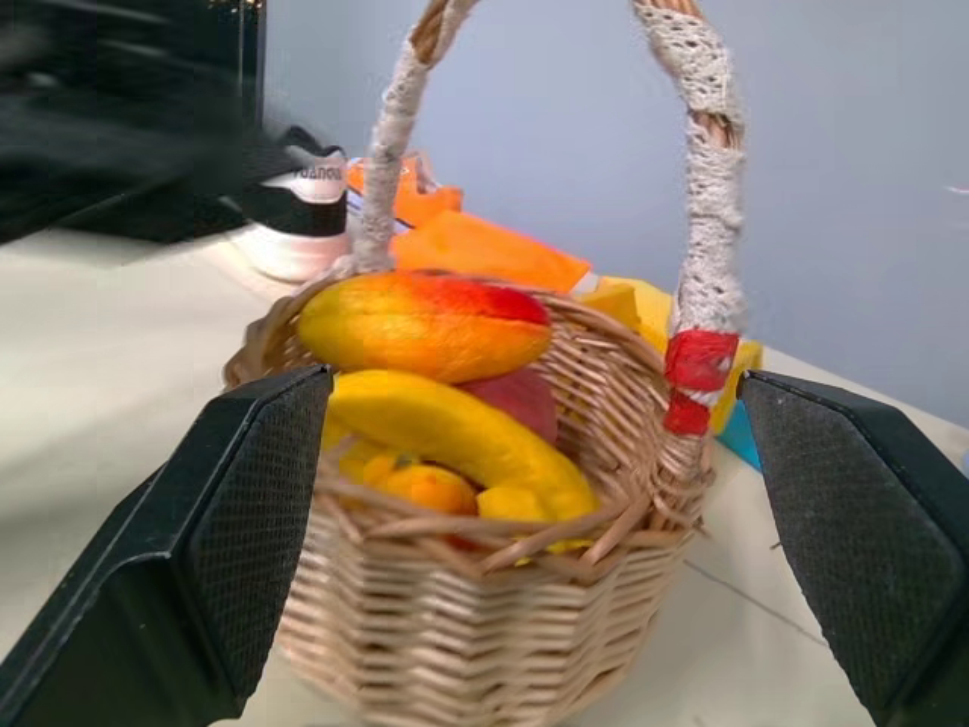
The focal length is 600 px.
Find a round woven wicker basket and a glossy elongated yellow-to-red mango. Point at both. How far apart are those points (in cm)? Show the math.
Round woven wicker basket: pixel (454, 606), depth ≈ 17.8 cm
Glossy elongated yellow-to-red mango: pixel (424, 324), depth ≈ 25.4 cm
Gap across the image ≈ 9.0 cm
Depth gap = 25.4 − 17.8 = 7.6 cm
Total distance = √(gap across the image² + depth gap²) = √(9.0² + 7.6²) = 11.8 cm
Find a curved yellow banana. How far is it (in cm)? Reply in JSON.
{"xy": [454, 439], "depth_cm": 25.7}
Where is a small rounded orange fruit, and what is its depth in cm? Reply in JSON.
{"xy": [427, 488], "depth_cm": 23.6}
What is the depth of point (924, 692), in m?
0.061
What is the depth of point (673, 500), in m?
0.197
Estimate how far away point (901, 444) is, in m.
0.069
